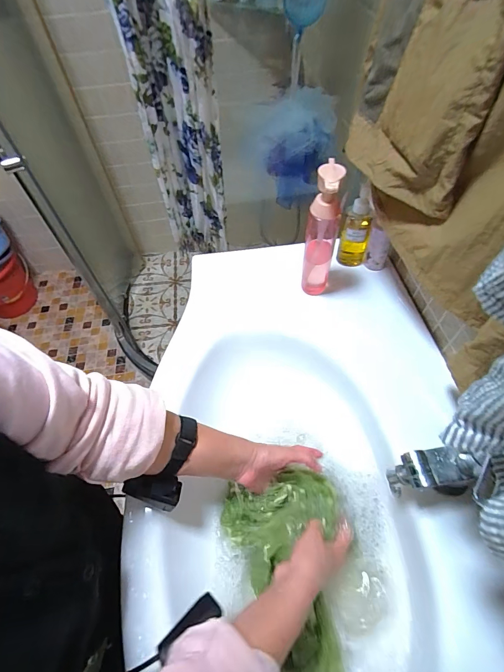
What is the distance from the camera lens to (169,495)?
40.2 cm

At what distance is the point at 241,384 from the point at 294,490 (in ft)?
0.664

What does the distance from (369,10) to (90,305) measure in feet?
5.944

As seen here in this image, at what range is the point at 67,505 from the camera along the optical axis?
1.110ft

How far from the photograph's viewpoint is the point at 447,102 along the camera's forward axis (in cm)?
34.2

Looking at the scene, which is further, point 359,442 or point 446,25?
point 359,442

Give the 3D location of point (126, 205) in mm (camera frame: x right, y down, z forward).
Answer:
(-708, -736, 1862)

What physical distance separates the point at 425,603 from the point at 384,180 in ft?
1.856

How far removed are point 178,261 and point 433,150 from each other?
180.0 centimetres

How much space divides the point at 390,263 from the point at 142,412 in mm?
567

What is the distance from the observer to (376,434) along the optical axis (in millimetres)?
563

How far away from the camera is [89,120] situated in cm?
153.3

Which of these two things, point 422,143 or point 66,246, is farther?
point 66,246

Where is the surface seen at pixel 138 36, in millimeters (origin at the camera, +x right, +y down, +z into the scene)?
(-158, -417, 462)

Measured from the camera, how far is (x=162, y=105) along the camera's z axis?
1.782ft

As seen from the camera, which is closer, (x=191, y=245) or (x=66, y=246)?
(x=191, y=245)

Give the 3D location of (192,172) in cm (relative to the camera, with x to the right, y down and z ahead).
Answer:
(-11.3, -31.2, 63.1)

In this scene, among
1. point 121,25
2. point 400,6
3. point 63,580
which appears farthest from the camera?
point 121,25

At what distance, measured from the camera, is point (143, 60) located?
0.480 m

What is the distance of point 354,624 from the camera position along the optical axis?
0.450m

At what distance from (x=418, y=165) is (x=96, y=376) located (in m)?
0.442

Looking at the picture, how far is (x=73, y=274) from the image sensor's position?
216.2cm

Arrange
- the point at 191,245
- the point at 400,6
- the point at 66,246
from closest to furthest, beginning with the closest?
the point at 400,6 → the point at 191,245 → the point at 66,246
